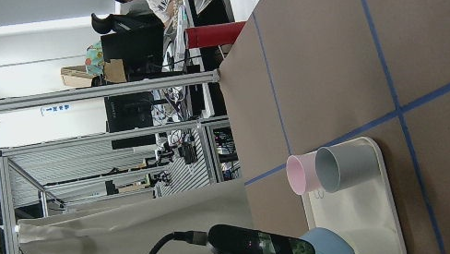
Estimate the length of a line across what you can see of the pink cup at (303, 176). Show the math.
Actual size: about 6.8 cm
Edge pixels: (300, 155), (306, 192)
Size in pixels = sqrt((306 - 300)^2 + (192 - 155)^2) = 37 px
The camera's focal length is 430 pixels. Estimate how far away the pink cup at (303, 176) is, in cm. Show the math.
Distance from the camera = focal length * actual size / size in pixels = 430 * 6.8 / 37 = 79.0 cm
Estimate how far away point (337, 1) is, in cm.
73.3
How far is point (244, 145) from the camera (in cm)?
132.7
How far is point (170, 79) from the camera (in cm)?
141.1
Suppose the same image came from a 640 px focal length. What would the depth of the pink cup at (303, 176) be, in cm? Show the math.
Distance from the camera = focal length * actual size / size in pixels = 640 * 6.8 / 37 = 117.6 cm
